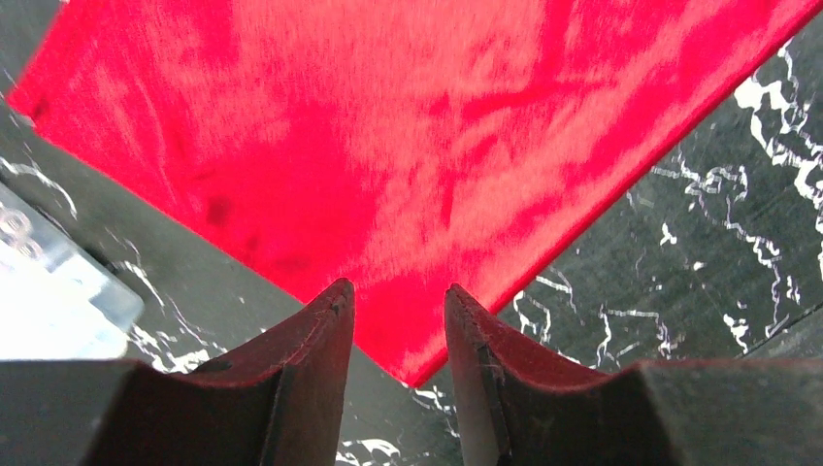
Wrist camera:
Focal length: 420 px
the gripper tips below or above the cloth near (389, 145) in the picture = below
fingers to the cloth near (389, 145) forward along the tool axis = 75 millimetres
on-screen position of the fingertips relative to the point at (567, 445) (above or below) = above
